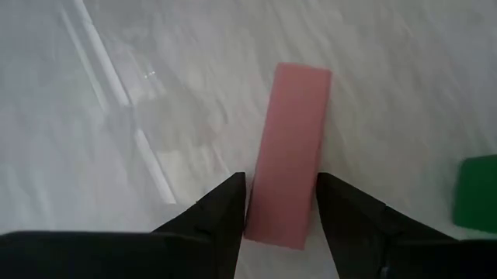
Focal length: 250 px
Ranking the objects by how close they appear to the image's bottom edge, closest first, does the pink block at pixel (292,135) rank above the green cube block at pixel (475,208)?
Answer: No.
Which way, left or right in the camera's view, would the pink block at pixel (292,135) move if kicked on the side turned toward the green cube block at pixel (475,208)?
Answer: Left.
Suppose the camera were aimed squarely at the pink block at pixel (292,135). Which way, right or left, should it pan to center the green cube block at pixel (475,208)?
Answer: Right.
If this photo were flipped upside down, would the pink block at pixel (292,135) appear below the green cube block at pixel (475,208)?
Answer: Yes.
